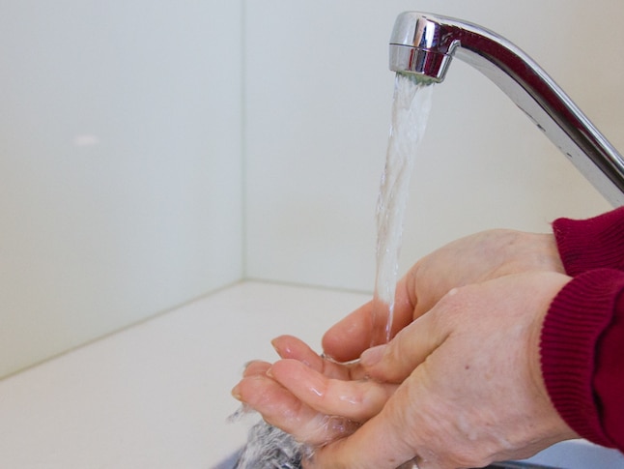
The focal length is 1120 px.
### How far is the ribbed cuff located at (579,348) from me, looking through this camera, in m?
0.489 m

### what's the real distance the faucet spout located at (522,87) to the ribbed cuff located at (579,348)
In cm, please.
19.0 cm

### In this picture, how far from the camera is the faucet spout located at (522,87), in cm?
62.5 cm

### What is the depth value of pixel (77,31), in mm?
728 mm

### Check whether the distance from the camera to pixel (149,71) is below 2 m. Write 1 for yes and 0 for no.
1

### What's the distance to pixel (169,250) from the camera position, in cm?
87.8 cm

